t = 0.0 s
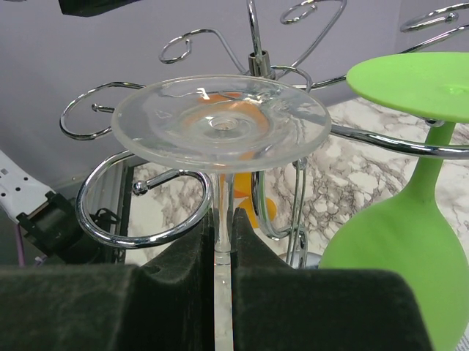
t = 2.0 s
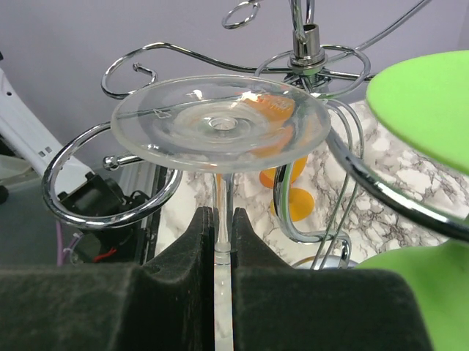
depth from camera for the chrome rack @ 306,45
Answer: 5 in
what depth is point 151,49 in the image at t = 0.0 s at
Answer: 23 in
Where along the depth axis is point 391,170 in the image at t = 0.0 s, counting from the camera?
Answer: 21 in
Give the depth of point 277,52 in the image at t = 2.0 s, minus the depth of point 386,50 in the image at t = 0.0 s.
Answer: -4 in
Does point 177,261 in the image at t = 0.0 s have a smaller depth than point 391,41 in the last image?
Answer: yes
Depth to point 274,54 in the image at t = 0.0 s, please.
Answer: 26 in
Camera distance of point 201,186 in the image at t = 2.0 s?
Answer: 23 in
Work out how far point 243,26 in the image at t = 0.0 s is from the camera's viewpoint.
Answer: 24 in
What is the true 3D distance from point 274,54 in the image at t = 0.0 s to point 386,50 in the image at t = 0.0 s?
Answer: 12 in
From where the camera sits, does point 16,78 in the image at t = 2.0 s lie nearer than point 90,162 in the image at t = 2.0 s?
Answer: yes
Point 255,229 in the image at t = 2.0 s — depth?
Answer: 19 in
